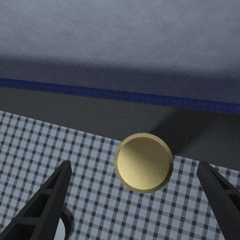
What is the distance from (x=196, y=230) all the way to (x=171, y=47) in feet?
1.867

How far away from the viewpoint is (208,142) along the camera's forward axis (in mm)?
285

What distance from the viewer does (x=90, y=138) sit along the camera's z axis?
31.4 centimetres

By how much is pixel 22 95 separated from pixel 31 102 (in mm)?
23

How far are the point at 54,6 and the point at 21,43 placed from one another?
0.352m

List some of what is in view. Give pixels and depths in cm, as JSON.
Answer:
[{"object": "can", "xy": [143, 163], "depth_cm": 16.4}]

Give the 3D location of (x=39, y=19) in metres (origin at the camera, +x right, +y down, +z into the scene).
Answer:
(-0.266, -0.331, 0.621)

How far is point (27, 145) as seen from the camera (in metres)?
0.330

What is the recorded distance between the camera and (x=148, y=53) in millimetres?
718

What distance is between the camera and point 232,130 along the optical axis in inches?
11.14

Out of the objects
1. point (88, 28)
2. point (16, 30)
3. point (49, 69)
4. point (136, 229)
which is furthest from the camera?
point (49, 69)

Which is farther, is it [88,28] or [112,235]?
[88,28]

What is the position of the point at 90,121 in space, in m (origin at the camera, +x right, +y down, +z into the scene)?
(-0.050, 0.003, 0.320)

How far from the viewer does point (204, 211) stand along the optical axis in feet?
0.887

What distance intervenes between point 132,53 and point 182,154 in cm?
55.1

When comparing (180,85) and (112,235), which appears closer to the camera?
(112,235)

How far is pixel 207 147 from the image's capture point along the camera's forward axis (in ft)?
0.933

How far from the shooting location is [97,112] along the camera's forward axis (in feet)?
1.052
